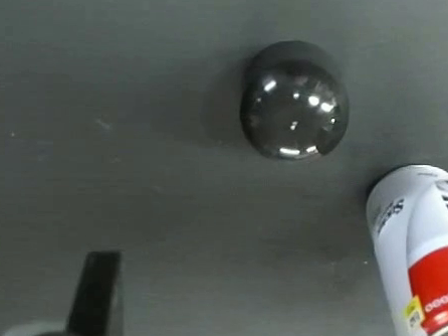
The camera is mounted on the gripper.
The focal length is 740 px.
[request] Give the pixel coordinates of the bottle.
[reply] (x=444, y=267)
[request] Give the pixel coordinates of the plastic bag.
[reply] not in this picture
